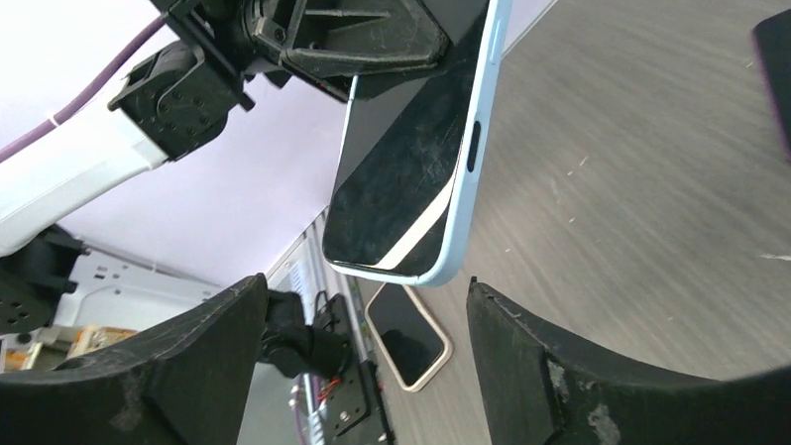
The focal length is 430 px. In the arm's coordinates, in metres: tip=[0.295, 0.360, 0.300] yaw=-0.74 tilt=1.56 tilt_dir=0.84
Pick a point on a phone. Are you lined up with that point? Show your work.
Phone: pixel (418, 112)
Spot straight below the gripper: (645, 435)
Offset right in the image ≈ 0.032 m (as if seen from straight overhead; perspective puts the point's pixel left of the landing spot)
Offset up in the image ≈ 0.067 m
Image right, in the arm's axes = (cos(yaw), sin(yaw)) = (cos(-0.74), sin(-0.74)) = (0.738, -0.674)
Image up, in the arm's axes = (-sin(yaw), cos(yaw)) = (0.674, 0.738)
Move = offset right · image right + offset up · image up = 0.032 · (0.738, -0.674) + 0.067 · (0.674, 0.738) = (0.069, 0.028) m
Target = tip + move = (0.295, 0.360) + (0.069, 0.028) = (0.364, 0.388) m
Distance to move = √(0.069² + 0.028²) = 0.074 m
Lined up (within 0.02 m)? 0.074 ≥ 0.02, so no
